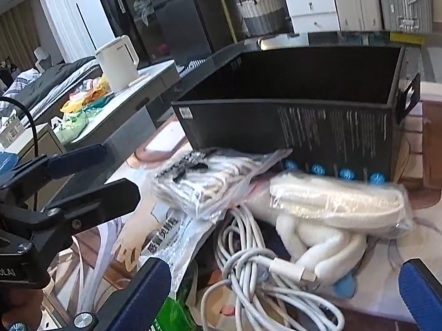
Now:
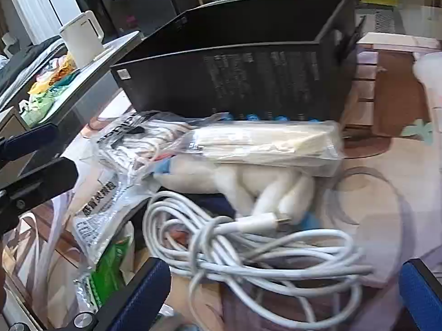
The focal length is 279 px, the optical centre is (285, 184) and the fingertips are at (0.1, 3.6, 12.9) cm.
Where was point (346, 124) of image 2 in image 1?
[401, 177]
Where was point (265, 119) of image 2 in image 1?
[332, 172]
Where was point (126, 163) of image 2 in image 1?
[192, 196]
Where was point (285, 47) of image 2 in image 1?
[359, 108]
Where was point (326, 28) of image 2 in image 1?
[392, 90]
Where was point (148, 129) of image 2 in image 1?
[211, 165]
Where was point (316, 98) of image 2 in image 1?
[380, 155]
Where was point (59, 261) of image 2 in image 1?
[108, 290]
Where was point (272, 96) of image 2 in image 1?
[341, 150]
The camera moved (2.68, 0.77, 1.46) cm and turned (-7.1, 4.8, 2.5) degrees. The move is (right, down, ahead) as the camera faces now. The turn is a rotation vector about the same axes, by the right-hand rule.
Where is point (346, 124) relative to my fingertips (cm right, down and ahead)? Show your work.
In image 1: (401, 177)
Lens distortion: too large to triangulate
Depth by eye ≈ 19.0 cm
Right of the camera ≈ 4.3 cm
Down from the camera ≈ -4.2 cm
Offset = (right, down, depth) − fingertips = (4.3, -4.2, 19.0) − (0.1, 3.6, 12.9) = (4.2, -7.8, 6.1) cm
Is that point where the fingertips would close? no
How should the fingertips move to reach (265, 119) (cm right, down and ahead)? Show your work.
In image 1: (332, 172)
Lens distortion: small
Corrected for the turn = (332, 172) rotated by (7.1, -4.8, -2.5) degrees = (307, 136)
Disparity in x = 307 − 265 = 42 px
Pixels from centre = 307 − 285 = 22 px
Depth = (focal length × move right − pixels from centre × move ahead) ÷ disparity = (279 × 2.68 − 22 × 1.46) ÷ 42 = (747.72 − 32.12) ÷ 42 = 715.6 ÷ 42 = 17.0 cm
Right of the camera ≈ -1.3 cm
Down from the camera ≈ -4.1 cm
Offset = (right, down, depth) − fingertips = (-1.3, -4.1, 17.0) − (0.1, 3.6, 12.9) = (-1.4, -7.7, 4.1) cm
Is that point where the fingertips would close? no
